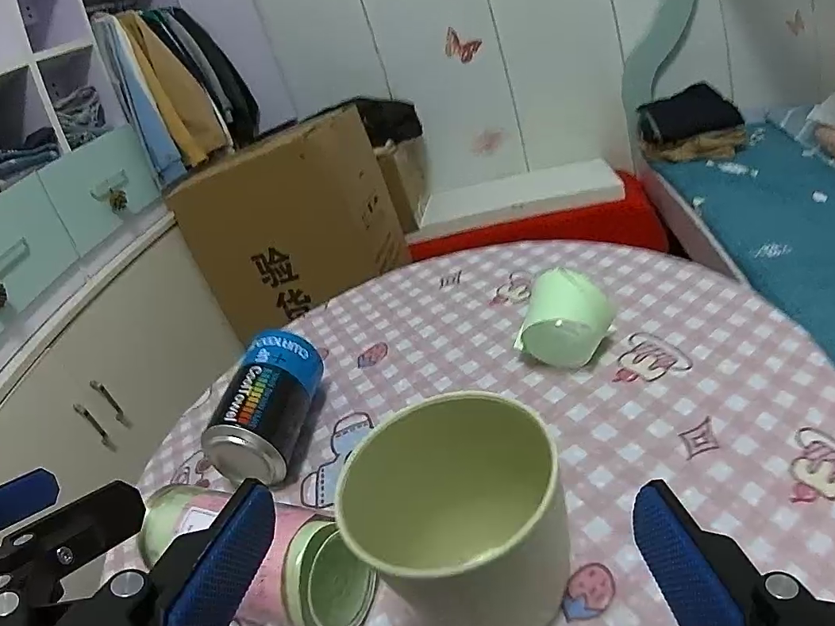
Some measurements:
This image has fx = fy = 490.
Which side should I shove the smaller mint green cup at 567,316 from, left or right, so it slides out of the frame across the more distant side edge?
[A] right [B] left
A
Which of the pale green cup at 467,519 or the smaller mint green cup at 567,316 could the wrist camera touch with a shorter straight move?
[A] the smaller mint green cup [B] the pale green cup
B
